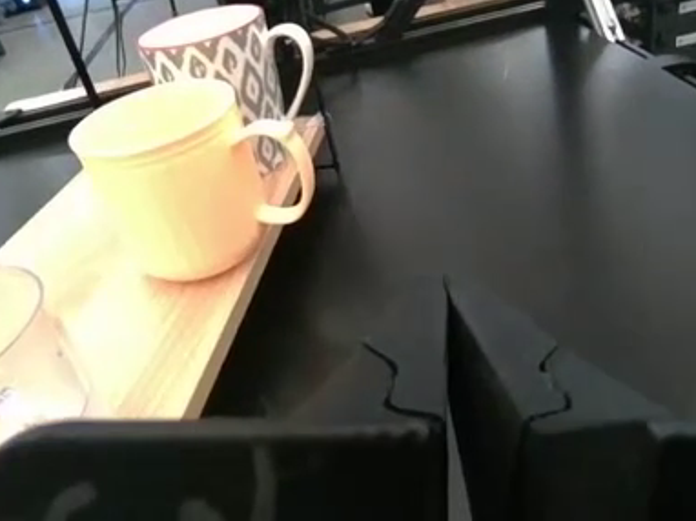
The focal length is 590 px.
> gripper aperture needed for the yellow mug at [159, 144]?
Approximately 10.9 centimetres.
